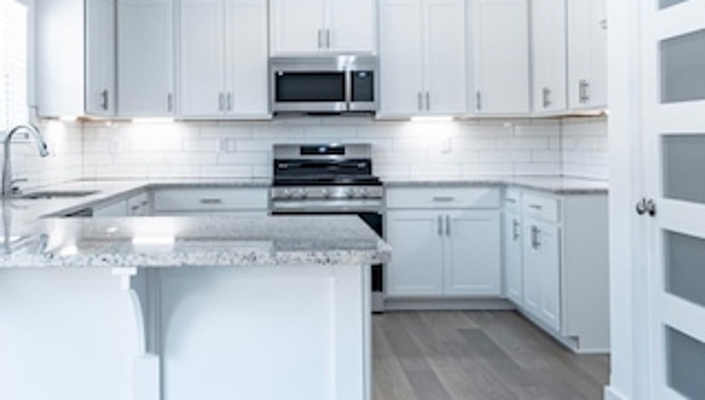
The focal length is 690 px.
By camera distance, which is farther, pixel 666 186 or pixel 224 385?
pixel 666 186

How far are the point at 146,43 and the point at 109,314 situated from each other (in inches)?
136

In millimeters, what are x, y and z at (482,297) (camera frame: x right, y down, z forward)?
(892, 661, 5049)

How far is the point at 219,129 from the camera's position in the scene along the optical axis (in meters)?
5.31

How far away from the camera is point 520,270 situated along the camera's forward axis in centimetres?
477

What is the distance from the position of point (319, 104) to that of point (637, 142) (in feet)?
8.52

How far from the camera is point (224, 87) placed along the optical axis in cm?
501

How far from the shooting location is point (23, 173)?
12.9 ft

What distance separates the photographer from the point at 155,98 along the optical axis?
494cm

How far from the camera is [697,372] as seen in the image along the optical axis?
2.66 metres

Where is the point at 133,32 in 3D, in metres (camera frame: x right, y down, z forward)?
(-1.61, -1.23, 4.88)

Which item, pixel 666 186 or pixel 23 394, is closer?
pixel 23 394

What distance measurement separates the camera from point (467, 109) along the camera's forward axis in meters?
5.21

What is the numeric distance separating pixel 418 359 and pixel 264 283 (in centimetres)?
226

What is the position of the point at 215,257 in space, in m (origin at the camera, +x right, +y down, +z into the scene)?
(-0.32, 0.13, 1.61)

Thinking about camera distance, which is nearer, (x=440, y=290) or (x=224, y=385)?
(x=224, y=385)

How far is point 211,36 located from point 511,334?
2.89 meters

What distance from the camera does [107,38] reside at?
4655 millimetres

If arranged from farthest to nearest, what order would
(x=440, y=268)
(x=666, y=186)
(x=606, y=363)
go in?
(x=440, y=268)
(x=606, y=363)
(x=666, y=186)

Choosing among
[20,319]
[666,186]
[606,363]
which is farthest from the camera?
[606,363]

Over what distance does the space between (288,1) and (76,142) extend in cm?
188

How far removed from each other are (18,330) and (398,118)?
3792mm

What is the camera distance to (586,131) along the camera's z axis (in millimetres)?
5061
